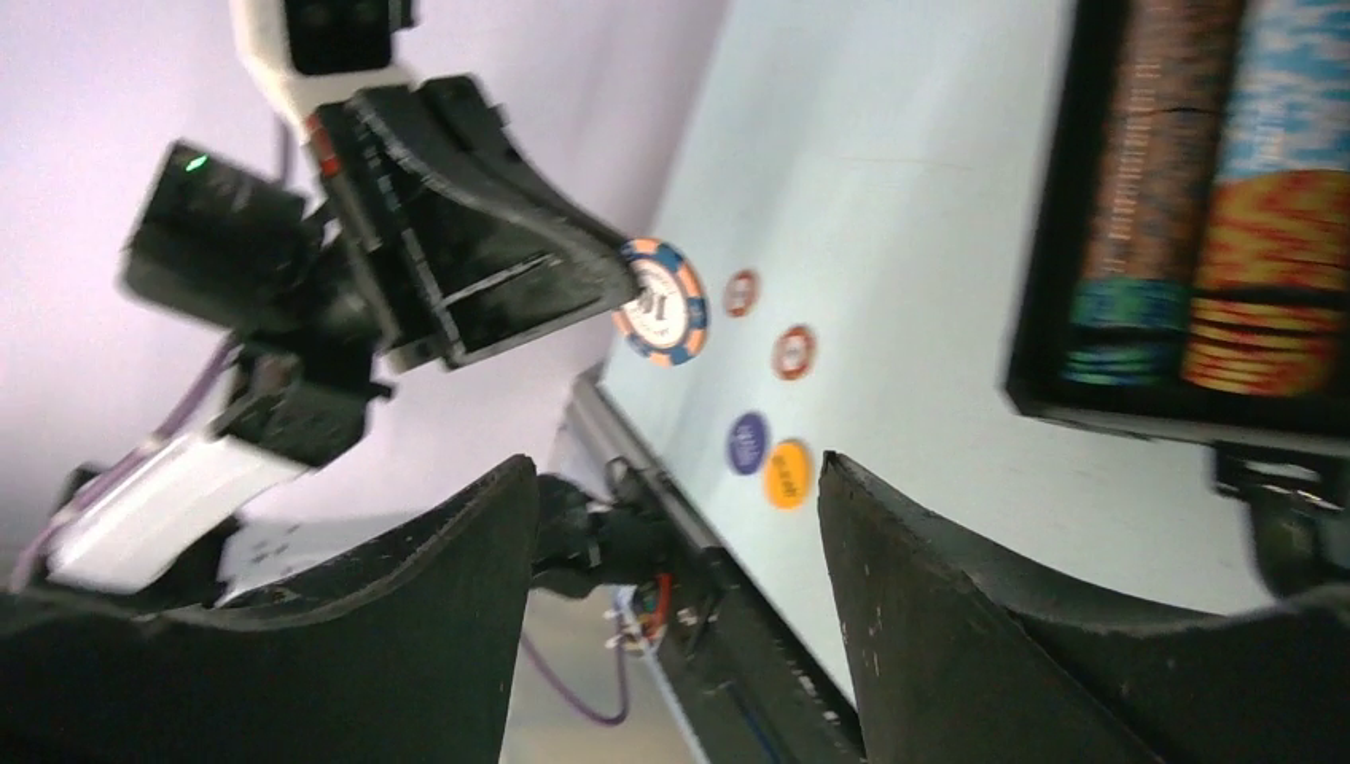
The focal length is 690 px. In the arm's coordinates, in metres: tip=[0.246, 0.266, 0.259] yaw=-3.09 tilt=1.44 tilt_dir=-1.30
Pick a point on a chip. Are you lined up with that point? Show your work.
Chip: pixel (663, 319)
Spot straight below the gripper: (1213, 566)
Gap right in the picture ≈ -0.033 m
Gap up in the picture ≈ 0.058 m
Picture right, in the arm's axes = (cos(yaw), sin(yaw)) = (cos(-3.09), sin(-3.09)) = (-0.999, -0.052)
Picture up, in the arm's axes = (-sin(yaw), cos(yaw)) = (0.052, -0.999)
Move = gap right · picture right + gap up · picture up = -0.033 · (-0.999, -0.052) + 0.058 · (0.052, -0.999) = (0.036, -0.056) m
New position = tip + move = (0.246, 0.266) + (0.036, -0.056) = (0.282, 0.210) m
Length of the move = √(0.036² + (-0.056)²) = 0.067 m
Lined up (within 0.02 m)? 0.067 ≥ 0.02, so no
